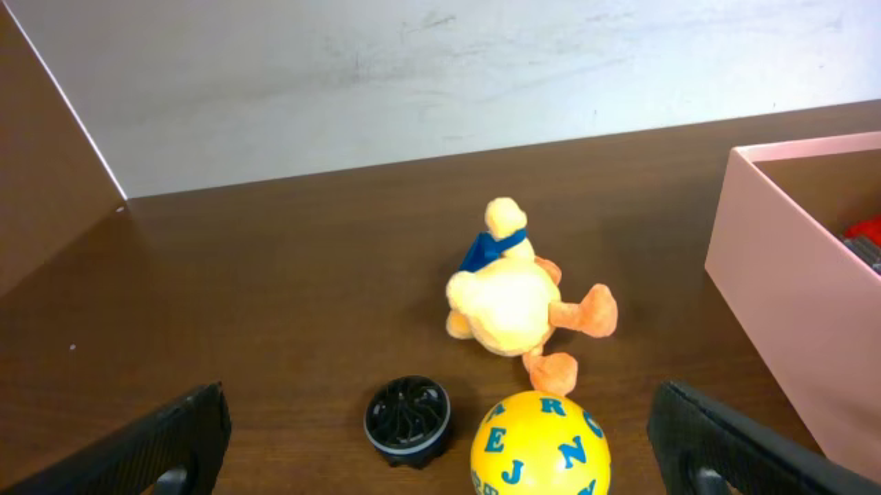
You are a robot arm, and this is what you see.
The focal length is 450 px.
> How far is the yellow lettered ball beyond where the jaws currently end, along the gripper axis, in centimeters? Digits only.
7.4
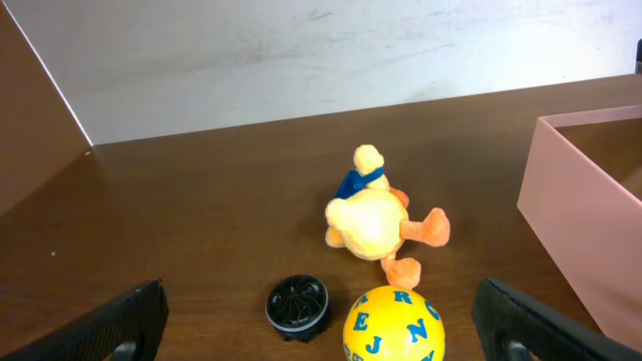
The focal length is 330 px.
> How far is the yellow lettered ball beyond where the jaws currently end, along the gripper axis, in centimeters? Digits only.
7.4
